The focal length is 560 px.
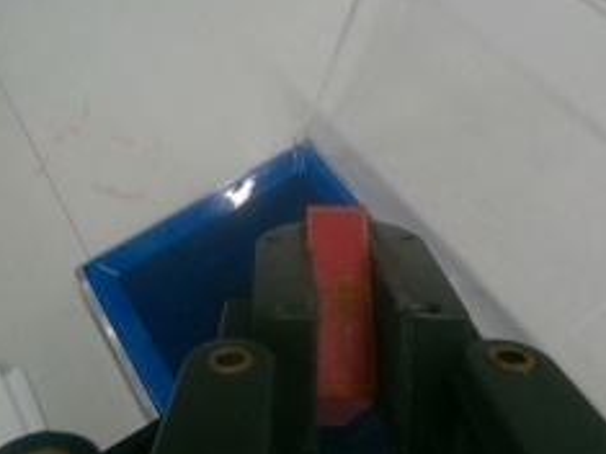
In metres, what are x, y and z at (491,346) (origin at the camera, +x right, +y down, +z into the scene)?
(0.024, 0.016, 0.073)

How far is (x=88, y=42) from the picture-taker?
0.237m

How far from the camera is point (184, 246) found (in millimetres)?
170

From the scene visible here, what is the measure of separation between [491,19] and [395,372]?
203mm

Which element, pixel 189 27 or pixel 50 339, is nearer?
pixel 50 339

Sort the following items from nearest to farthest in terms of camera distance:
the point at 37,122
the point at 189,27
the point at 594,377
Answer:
the point at 594,377 < the point at 37,122 < the point at 189,27

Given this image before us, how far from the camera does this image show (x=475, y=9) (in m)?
0.241

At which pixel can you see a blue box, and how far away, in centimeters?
[184, 279], 16.4 centimeters

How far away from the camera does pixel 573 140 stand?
0.206 m

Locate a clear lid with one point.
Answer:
[566,189]

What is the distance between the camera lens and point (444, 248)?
0.608 ft

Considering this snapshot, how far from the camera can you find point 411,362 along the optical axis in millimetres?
76

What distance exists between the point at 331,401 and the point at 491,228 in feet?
0.392

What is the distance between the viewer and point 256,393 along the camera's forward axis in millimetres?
65

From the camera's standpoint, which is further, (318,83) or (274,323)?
(318,83)

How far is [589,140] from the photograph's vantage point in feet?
0.675

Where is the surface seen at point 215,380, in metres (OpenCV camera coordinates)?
(-0.011, 0.018, 0.067)

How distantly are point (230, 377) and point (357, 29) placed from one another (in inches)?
7.86

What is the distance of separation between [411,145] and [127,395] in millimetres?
129
